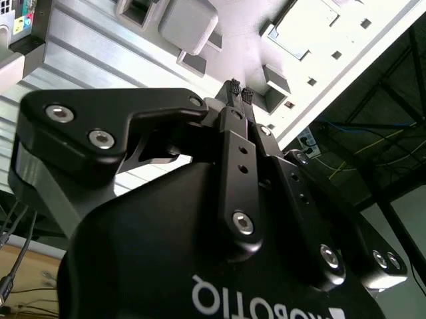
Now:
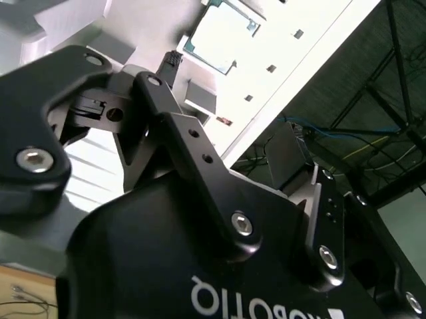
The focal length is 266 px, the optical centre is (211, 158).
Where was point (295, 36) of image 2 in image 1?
[362, 25]
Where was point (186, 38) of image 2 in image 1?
[272, 26]
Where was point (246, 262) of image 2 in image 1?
on the gripper
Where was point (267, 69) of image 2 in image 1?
[333, 56]
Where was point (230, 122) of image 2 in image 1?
[292, 105]
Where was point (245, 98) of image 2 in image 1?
[308, 82]
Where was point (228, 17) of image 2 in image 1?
[313, 7]
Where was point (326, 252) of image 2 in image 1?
on the gripper
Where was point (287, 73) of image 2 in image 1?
[351, 60]
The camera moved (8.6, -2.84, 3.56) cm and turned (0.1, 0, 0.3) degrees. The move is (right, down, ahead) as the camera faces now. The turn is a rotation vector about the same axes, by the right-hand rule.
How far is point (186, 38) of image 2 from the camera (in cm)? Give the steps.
In image 1: (272, 26)
Lens distortion: small
Corrected for the turn = (272, 26) rotated by (-0.1, 0, -0.3) degrees = (271, 26)
Parallax in x = 271 - 186 = 85 px
Pixels from centre = 271 - 211 = 60 px
Depth = (focal length * move right - pixels from centre * move ahead) / parallax = (266 * 8.6 - 60 * 3.56) / 85 = (2287.6 - 213.6) / 85 = 2074 / 85 = 24.4 cm
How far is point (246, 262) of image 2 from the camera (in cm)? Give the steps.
In image 1: it moves with the camera, so can't triangulate
Depth by eye ~ 7.0 cm
